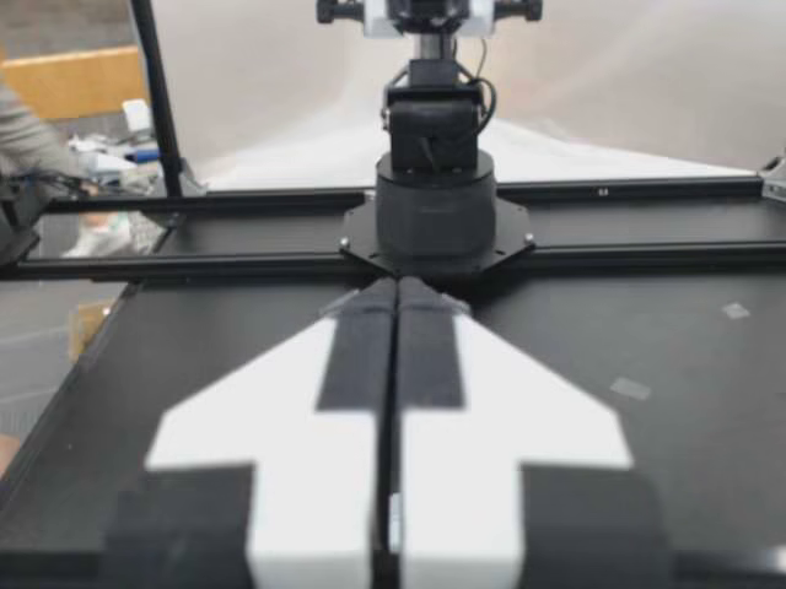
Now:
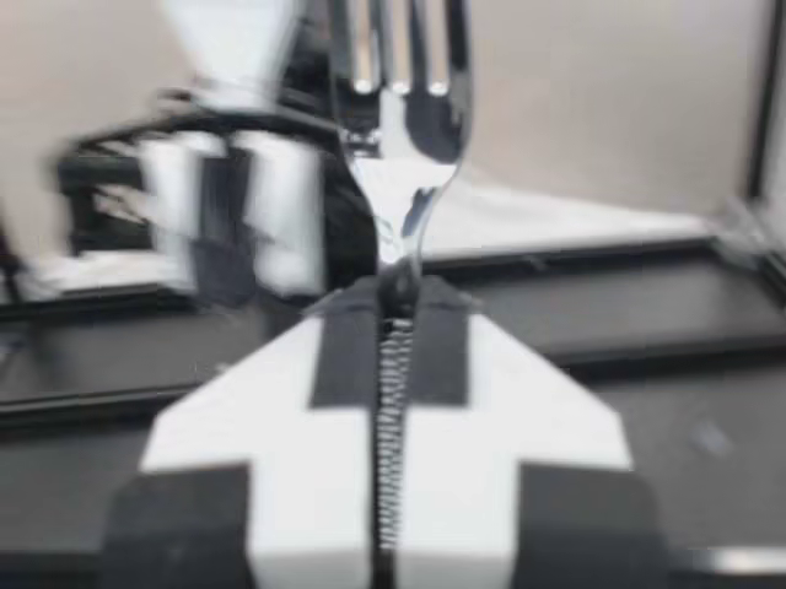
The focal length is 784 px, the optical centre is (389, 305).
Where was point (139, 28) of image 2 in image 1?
out of view
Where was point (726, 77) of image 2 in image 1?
out of view
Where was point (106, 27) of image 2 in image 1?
out of view
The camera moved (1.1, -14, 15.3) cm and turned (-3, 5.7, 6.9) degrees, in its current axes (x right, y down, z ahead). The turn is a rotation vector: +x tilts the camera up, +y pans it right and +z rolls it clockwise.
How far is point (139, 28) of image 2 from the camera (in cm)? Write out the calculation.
In image 1: out of view, so can't triangulate
Depth ≈ 74.1 cm
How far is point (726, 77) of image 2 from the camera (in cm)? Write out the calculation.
In image 1: out of view, so can't triangulate
Depth ≈ 82.4 cm
